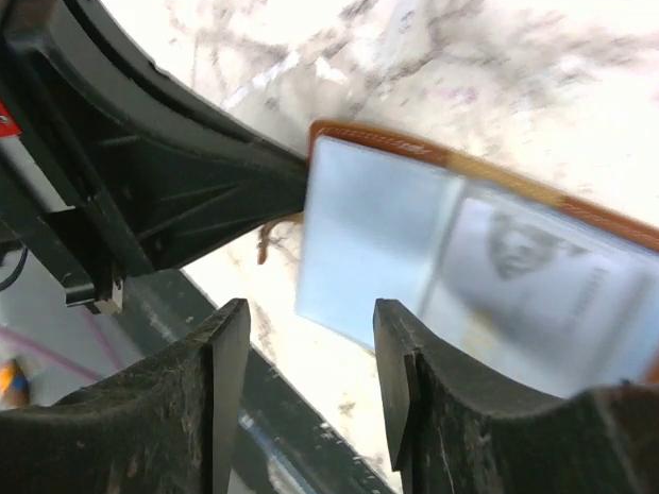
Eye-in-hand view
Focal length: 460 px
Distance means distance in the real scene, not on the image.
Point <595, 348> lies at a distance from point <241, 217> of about 0.14 m.
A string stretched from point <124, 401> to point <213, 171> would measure 0.11 m.
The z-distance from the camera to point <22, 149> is 0.12 m.
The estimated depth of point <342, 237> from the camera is 0.20 m.
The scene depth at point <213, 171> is 0.17 m.
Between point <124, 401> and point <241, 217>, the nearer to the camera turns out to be point <124, 401>.
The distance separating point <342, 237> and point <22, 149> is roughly 0.12 m.
